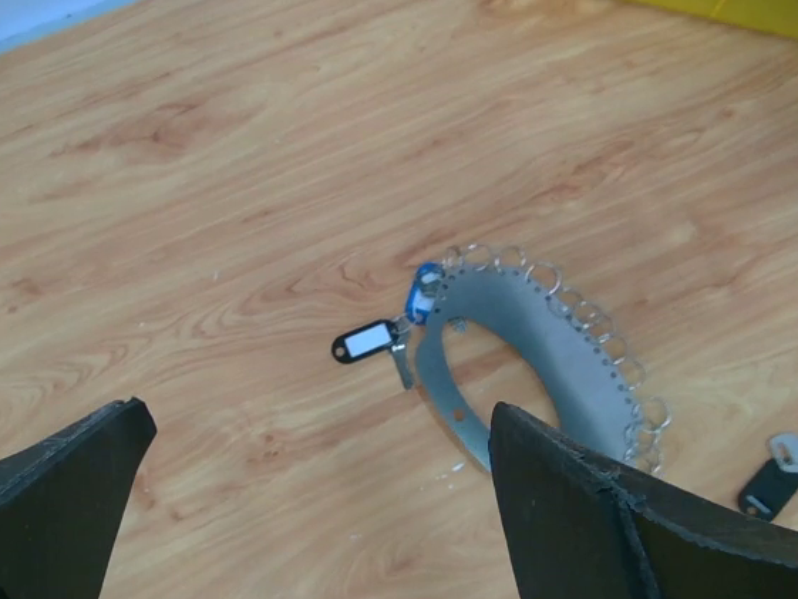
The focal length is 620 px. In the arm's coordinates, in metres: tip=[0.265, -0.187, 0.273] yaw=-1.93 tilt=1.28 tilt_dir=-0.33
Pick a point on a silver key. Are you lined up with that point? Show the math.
Silver key: at (797, 450)
Going straight down, the gripper lands at: (347, 525)
Gap right in the image ~ 0.285 m
Gap up in the image ~ 0.045 m
Image right, in the arm's axes = (cos(yaw), sin(yaw)) = (cos(-1.93), sin(-1.93)) = (-0.352, -0.936)
Image up, in the arm's axes = (-sin(yaw), cos(yaw)) = (0.936, -0.352)
Move = gap right * image right + gap up * image up = 0.285 * (-0.352, -0.936) + 0.045 * (0.936, -0.352) = (-0.058, -0.283) m
Goal = tip + move = (0.265, -0.187) + (-0.058, -0.283) = (0.207, -0.470) m
Length of the move = sqrt((-0.058)**2 + (-0.283)**2) = 0.289 m
Lined up (within 0.02 m)? 0.289 >= 0.02, so no
